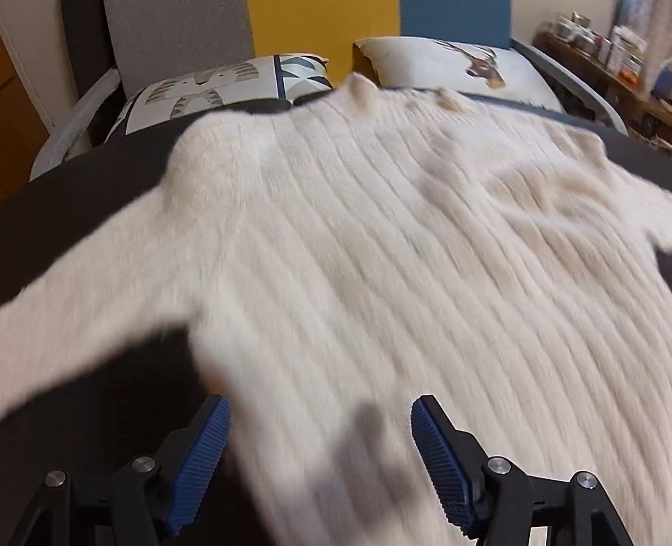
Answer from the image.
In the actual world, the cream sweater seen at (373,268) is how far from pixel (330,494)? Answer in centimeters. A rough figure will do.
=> 11
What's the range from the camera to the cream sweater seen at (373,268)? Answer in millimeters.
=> 164
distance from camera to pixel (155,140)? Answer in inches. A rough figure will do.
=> 10
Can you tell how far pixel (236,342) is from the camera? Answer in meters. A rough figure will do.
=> 0.14
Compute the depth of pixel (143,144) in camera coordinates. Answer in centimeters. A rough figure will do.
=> 26
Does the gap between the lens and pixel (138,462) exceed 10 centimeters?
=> No.
